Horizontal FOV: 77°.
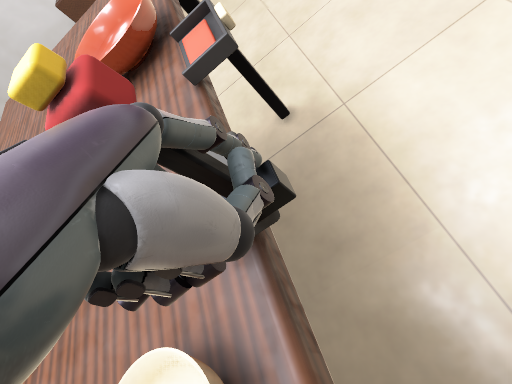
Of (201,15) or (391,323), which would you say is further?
(391,323)

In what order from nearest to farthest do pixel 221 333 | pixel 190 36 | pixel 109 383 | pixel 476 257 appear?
pixel 221 333 < pixel 109 383 < pixel 190 36 < pixel 476 257

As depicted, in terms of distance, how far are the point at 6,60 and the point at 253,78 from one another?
3.06 metres

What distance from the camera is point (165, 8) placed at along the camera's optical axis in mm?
617

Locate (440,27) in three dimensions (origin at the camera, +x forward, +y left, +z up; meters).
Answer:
(1.173, -0.670, 0.597)

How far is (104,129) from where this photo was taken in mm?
93

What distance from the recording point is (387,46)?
1.27 meters

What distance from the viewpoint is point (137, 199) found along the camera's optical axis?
0.08 metres

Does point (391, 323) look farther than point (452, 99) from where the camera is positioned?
No

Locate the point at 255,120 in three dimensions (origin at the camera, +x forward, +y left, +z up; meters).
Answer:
(1.533, 0.002, 0.339)

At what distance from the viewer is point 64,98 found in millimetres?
133

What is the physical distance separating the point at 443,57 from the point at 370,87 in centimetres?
25.1

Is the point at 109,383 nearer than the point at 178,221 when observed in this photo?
No

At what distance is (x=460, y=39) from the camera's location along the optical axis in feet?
3.65

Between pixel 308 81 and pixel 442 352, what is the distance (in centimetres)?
111.8

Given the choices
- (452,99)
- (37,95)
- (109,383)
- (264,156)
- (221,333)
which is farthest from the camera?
(264,156)

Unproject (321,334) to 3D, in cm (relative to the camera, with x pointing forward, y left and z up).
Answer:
(98.7, -20.0, -43.5)

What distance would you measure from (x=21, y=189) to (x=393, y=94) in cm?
128.6

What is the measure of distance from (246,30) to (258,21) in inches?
3.33

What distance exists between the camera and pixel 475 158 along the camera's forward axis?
93.9 centimetres

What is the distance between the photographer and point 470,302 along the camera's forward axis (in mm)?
816

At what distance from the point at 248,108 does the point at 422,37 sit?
78.3 cm

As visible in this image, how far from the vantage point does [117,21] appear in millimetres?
626
